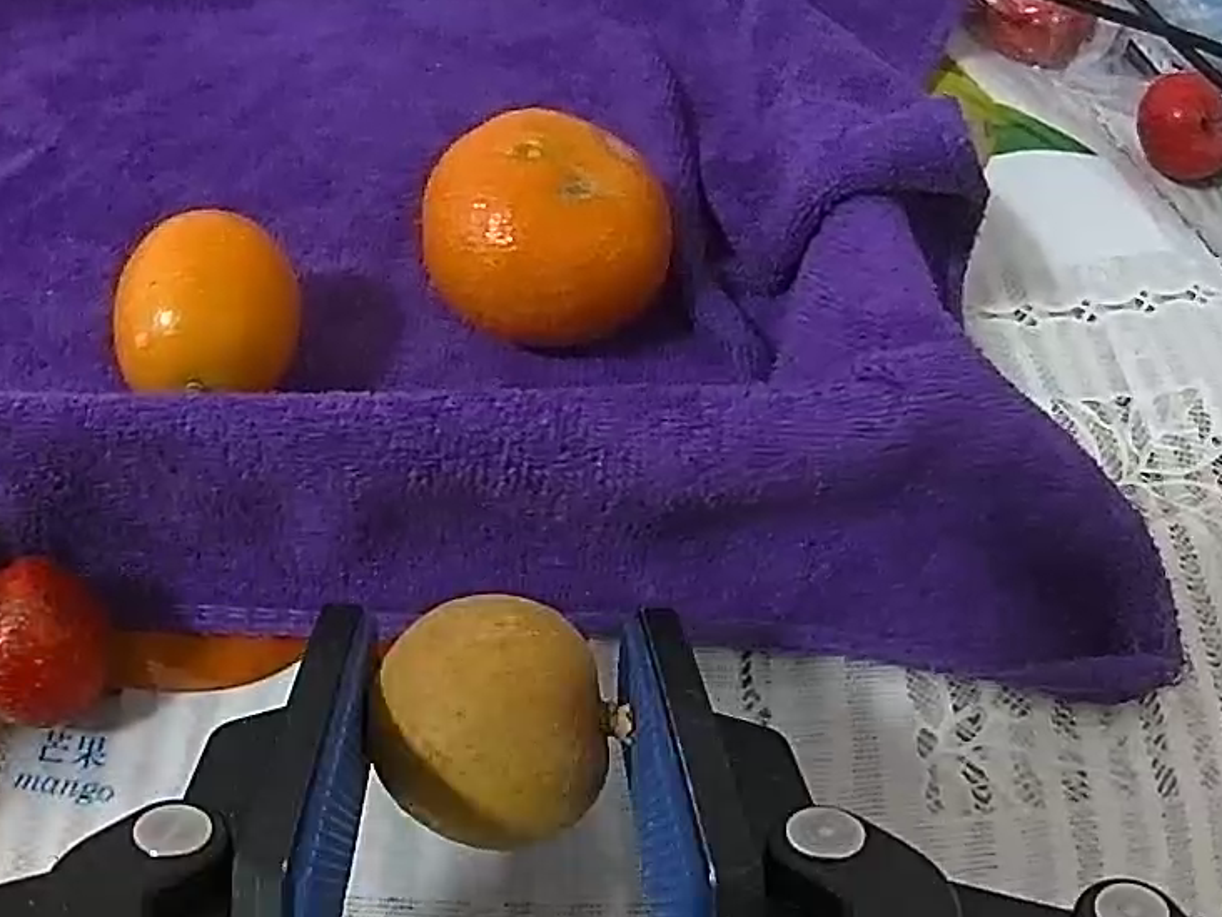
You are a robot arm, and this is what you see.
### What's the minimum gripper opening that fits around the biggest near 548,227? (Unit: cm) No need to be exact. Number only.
4

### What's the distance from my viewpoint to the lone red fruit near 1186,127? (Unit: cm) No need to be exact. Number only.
21

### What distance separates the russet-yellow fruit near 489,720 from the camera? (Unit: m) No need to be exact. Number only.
0.10

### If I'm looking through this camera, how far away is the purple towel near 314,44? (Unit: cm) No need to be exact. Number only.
26

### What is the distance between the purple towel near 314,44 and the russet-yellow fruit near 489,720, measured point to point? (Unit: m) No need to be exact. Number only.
0.21

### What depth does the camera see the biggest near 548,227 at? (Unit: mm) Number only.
160

